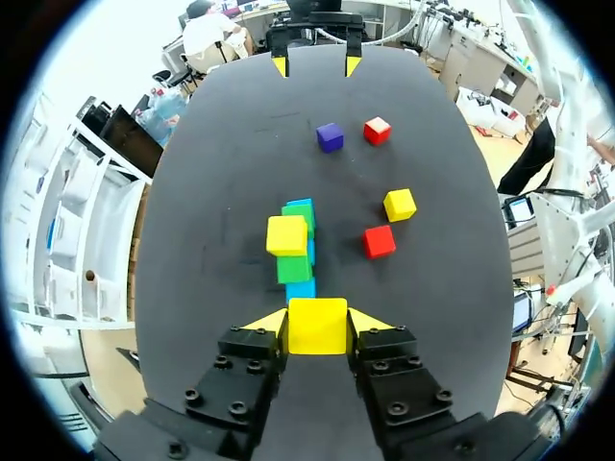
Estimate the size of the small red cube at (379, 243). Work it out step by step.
Physical size ≈ 3.4 cm
Opposite edges: (376, 228), (382, 256)
Apparent size = √((382 - 376)² + (256 - 228)²) = 29 px
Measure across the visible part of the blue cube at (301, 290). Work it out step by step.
Physical size ≈ 3.3 cm
Opposite edges: (286, 294), (315, 287)
Apparent size = √((315 - 286)² + (294 - 287)²) = 30 px
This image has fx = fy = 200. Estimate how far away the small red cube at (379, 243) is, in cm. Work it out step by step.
Distance from the camera = focal length × physical size / apparent size = 200 × 3.4 / 29 = 23.4 cm
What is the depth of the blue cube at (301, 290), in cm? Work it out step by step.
Distance from the camera = focal length × physical size / apparent size = 200 × 3.3 / 30 = 22.0 cm
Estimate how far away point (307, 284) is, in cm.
21.7
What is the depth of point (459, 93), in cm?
110.0
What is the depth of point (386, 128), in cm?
26.9
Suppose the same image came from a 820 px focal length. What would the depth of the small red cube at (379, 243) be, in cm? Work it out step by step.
Distance from the camera = focal length × physical size / apparent size = 820 × 3.4 / 29 = 96.1 cm
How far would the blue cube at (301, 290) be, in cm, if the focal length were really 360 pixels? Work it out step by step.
Distance from the camera = focal length × physical size / apparent size = 360 × 3.3 / 30 = 39.6 cm
